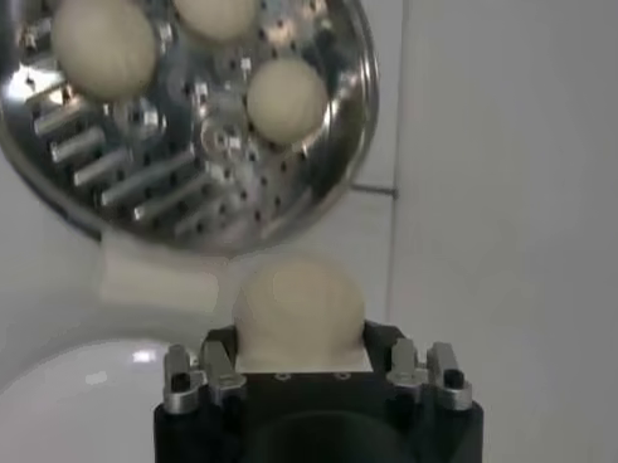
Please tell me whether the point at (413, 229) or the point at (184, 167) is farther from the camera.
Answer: For the point at (413, 229) versus the point at (184, 167), the deeper object is the point at (413, 229).
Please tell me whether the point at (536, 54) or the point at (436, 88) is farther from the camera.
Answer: For the point at (536, 54) versus the point at (436, 88), the deeper object is the point at (436, 88).
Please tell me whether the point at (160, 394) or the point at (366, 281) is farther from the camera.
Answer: For the point at (160, 394) versus the point at (366, 281), the deeper object is the point at (366, 281).
